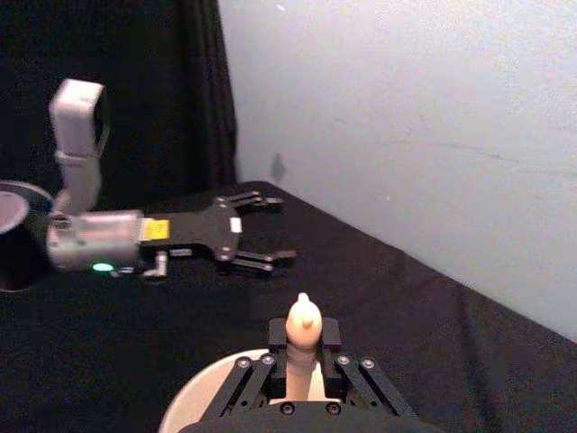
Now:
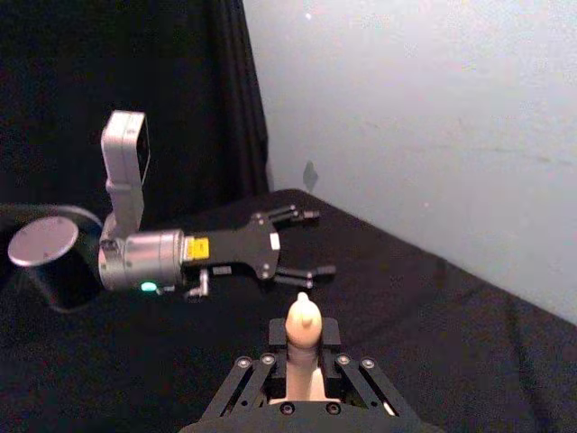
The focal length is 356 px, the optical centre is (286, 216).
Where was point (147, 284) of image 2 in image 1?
[101, 264]
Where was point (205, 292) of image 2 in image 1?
[162, 273]
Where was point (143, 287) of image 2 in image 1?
[96, 267]
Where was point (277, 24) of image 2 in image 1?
[250, 15]
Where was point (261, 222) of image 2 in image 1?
[222, 206]
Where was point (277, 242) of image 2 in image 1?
[238, 226]
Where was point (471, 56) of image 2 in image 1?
[434, 55]
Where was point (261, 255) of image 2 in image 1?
[221, 238]
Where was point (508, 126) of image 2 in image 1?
[464, 124]
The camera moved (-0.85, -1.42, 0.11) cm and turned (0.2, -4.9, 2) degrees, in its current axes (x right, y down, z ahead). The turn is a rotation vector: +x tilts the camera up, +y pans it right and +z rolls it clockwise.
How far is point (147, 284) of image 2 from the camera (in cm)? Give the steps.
Same point in image 1: (101, 264)
Lens distortion: small
Corrected for the turn = (101, 264) rotated by (-0.2, 4.9, -2) degrees = (140, 269)
Parallax in y = 269 - 284 = -15 px
Pixels from centre = 269 - 216 = 53 px
Depth = (focal length × move down - pixels from centre × move ahead) / parallax = (356 × (-1.42) - 53 × 0.11) / (-15) = (-505.52 - 5.83) / (-15) = -511.35 / (-15) = 34.1 cm
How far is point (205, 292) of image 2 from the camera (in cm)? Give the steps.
Same point in image 1: (162, 273)
Lens distortion: small
Corrected for the turn = (162, 273) rotated by (-0.2, 4.9, -2) degrees = (197, 276)
Parallax in y = 276 - 292 = -16 px
Pixels from centre = 276 - 216 = 60 px
Depth = (focal length × move down - pixels from centre × move ahead) / parallax = (356 × (-1.42) - 60 × 0.11) / (-16) = (-505.52 - 6.6) / (-16) = -512.12 / (-16) = 32.0 cm
